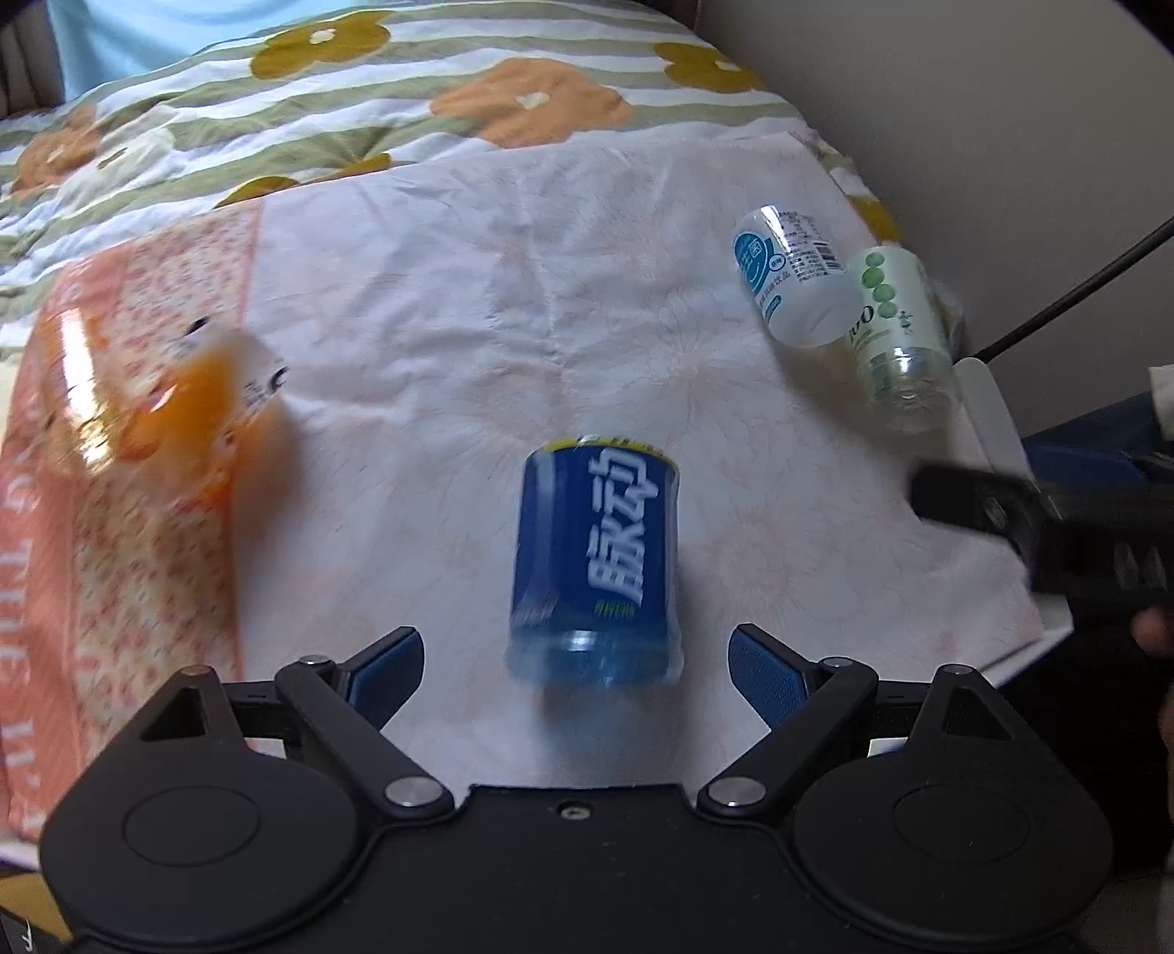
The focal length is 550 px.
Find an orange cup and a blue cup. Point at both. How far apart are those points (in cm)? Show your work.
Orange cup: at (158, 401), depth ≈ 17.8 cm
Blue cup: at (596, 562), depth ≈ 17.9 cm
Difference across the image ≈ 19.3 cm
Depth difference = 17.9 − 17.8 = 0.1 cm
Total distance = √(difference across the image² + depth difference²) = √(19.3² + 0.1²) = 19.3 cm
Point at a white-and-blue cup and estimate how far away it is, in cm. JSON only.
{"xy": [797, 277], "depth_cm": 26.0}
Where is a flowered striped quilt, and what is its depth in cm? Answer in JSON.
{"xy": [367, 96], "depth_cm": 59.9}
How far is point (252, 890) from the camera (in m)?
0.039
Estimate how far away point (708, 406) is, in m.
0.281
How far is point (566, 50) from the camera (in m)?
0.700
